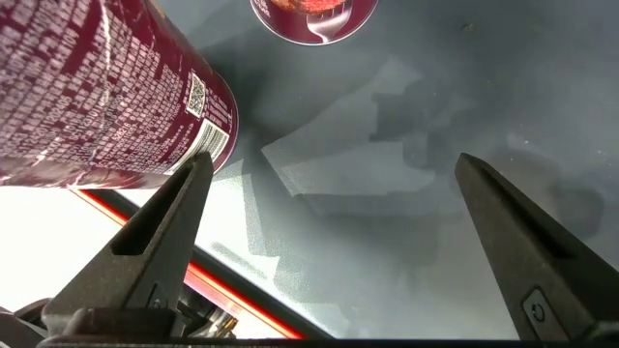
the spot at pixel (112, 179) vs the spot at pixel (313, 188) farther: spot at pixel (313, 188)
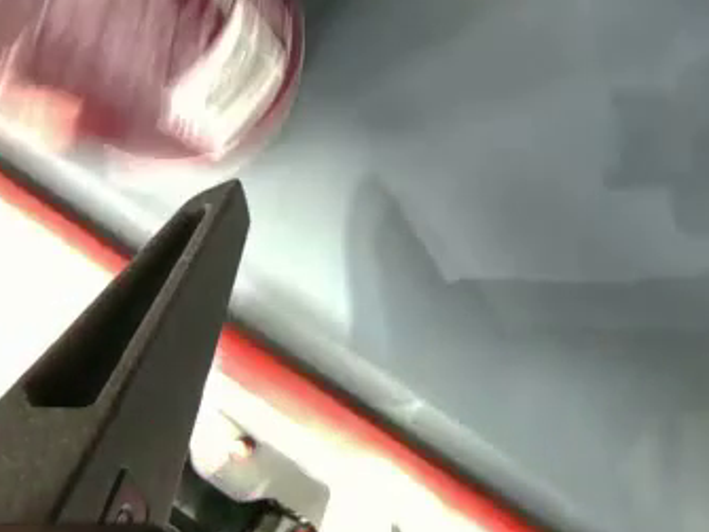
the spot at pixel (235, 236) vs the spot at pixel (661, 45) farther: spot at pixel (661, 45)
